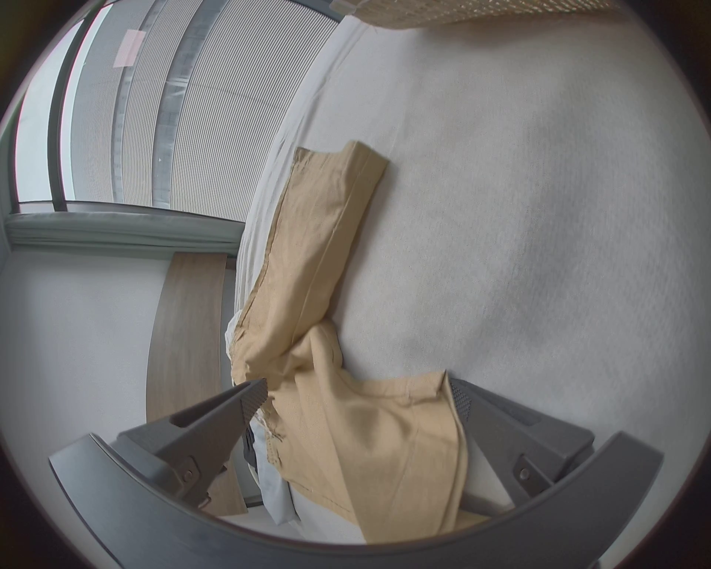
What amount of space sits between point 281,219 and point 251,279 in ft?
1.105

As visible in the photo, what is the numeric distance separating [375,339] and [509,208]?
0.319ft

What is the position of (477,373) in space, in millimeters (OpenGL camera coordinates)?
(50, -35, -65)

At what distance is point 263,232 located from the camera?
45.5 cm

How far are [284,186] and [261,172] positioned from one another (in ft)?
3.176

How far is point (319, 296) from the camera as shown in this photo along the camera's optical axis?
5.48 inches

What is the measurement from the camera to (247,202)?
1.087 m

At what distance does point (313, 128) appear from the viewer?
253 millimetres

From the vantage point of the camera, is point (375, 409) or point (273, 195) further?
point (273, 195)

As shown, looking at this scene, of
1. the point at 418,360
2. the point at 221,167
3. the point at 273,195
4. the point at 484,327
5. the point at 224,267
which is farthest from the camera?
the point at 224,267

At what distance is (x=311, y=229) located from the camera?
132 millimetres

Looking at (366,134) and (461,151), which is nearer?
(461,151)

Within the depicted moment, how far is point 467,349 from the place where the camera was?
0.229 feet

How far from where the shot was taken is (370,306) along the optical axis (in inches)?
4.77

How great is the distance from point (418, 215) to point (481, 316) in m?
0.059

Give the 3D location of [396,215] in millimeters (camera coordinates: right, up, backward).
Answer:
(25, 41, -107)

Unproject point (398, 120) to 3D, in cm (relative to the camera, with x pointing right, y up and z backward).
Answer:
(3.0, 11.4, -10.5)

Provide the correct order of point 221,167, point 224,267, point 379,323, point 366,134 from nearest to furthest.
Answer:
point 379,323, point 366,134, point 221,167, point 224,267

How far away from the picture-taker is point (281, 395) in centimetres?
18.1

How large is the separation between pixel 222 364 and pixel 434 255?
110.4 centimetres

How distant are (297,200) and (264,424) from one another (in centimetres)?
38.6

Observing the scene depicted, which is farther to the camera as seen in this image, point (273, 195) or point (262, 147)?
point (262, 147)

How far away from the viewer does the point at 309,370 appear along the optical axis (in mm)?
172
